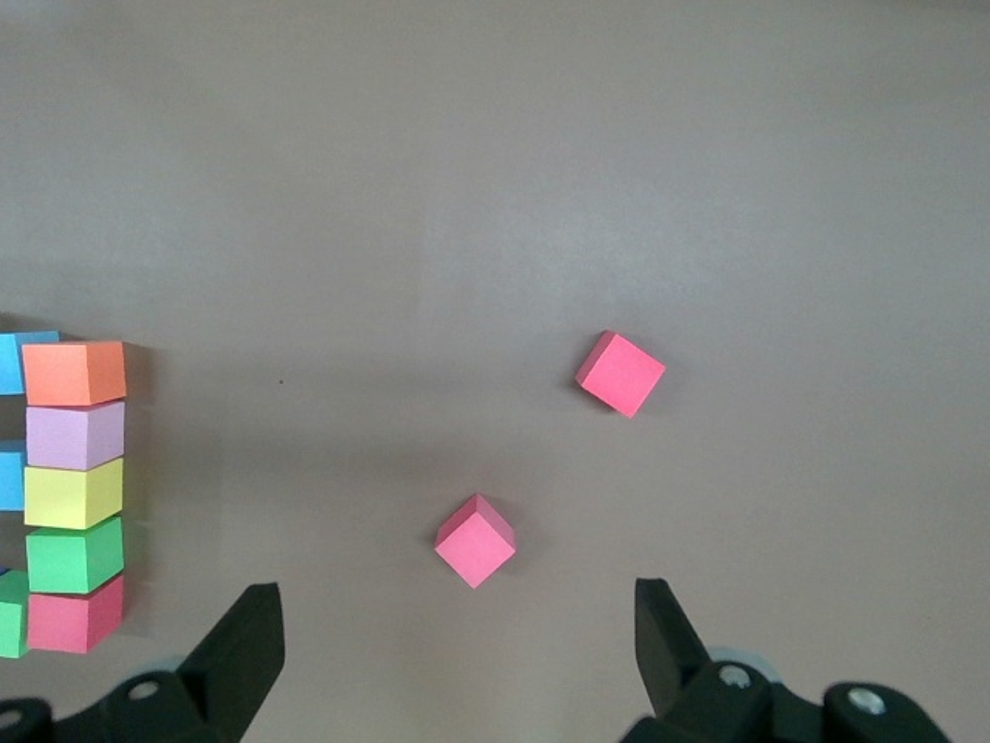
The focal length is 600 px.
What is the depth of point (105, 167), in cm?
61.8
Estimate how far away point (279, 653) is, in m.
0.152
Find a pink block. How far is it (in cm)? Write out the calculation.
Location: (475, 540)
Edge pixels: (451, 566), (500, 517)
Apparent size = sqrt((500 - 451)**2 + (566 - 517)**2) = 69 px
Actual size ~ 7.0 cm
Depth = focal length * actual size / apparent size = 600 * 7.0 / 69 = 60.9 cm
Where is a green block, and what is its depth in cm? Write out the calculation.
Location: (70, 561)
Edge pixels: (72, 530), (80, 593)
Apparent size = sqrt((80 - 72)**2 + (593 - 530)**2) = 64 px
Actual size ~ 6.6 cm
Depth = focal length * actual size / apparent size = 600 * 6.6 / 64 = 61.9 cm
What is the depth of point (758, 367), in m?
0.640
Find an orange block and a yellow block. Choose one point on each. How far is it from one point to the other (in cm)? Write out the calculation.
Orange block: pixel (67, 375), depth ~ 57.9 cm
Yellow block: pixel (67, 499), depth ~ 59.4 cm
Difference in the image plane ~ 12.5 cm
Depth difference = 59.4 - 57.9 = 1.5 cm
Total distance = sqrt(difference in the image plane**2 + depth difference**2) = sqrt(12.5**2 + 1.5**2) = 12.6 cm
